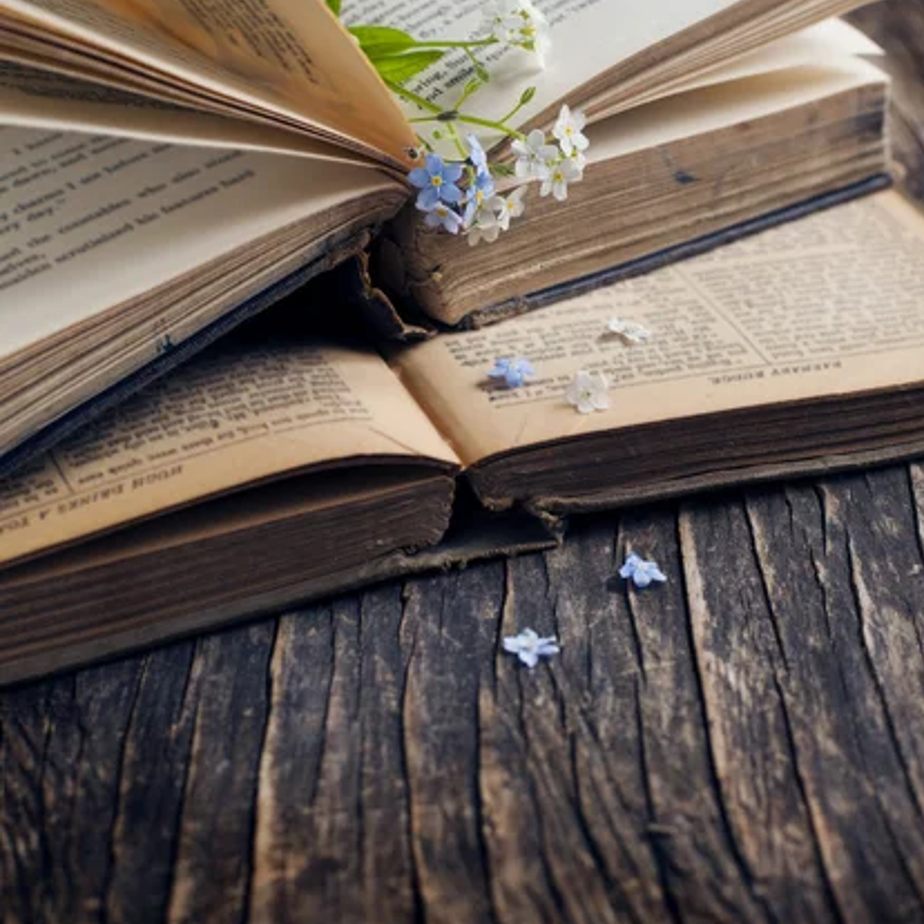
<question>camera to the forget-me-not flower at column 518, row 25 distance pls
(A) 28.6 cm
(B) 75.2 cm
(C) 17.6 cm
(D) 46.4 cm</question>
<answer>(D) 46.4 cm</answer>
<question>How far away does the spot at pixel column 759, row 563 sit from the point where this was shot?
(A) 68.5 cm
(B) 43.9 cm
(C) 106.8 cm
(D) 28.1 cm</question>
<answer>(B) 43.9 cm</answer>
<question>How long would a straight line from the forget-me-not flower at column 518, row 25 to the spot at pixel column 681, row 739 be?
(A) 23.3 cm
(B) 13.7 cm</question>
<answer>(B) 13.7 cm</answer>
